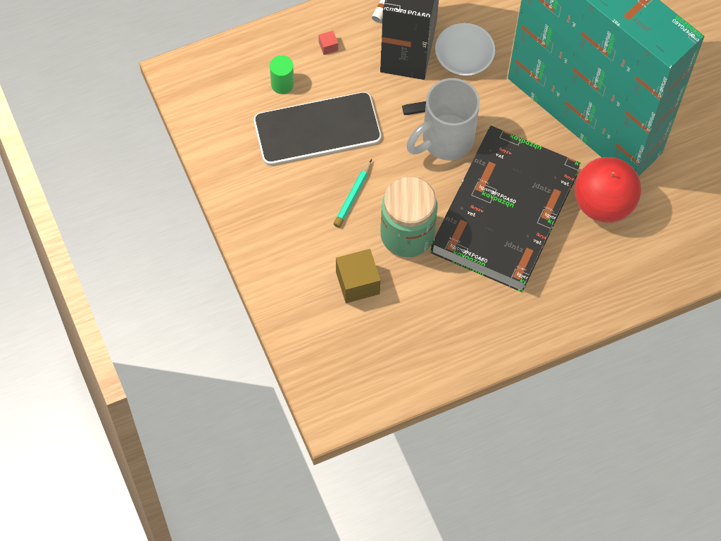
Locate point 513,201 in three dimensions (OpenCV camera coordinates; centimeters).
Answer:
(19.4, -8.8, 233.4)

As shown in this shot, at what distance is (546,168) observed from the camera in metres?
2.352

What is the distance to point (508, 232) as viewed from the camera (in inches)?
91.20

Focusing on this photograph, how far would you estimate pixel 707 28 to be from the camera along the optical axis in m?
2.470

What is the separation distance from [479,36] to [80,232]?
1169 mm

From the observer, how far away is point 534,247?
230.9 cm

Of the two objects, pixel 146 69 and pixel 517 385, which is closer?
pixel 146 69

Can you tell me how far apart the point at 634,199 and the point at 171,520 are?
120.6 centimetres

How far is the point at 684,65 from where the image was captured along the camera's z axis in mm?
2143

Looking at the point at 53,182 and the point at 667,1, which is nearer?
the point at 667,1

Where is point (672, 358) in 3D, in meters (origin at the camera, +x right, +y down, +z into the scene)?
(0.557, 0.157, 3.294)

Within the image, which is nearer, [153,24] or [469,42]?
[469,42]

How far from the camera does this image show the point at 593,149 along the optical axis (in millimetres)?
2394

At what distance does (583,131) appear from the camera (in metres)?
2.379

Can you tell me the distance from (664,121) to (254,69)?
54.7cm

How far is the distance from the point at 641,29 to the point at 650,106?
0.115 metres

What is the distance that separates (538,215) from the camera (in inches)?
91.57
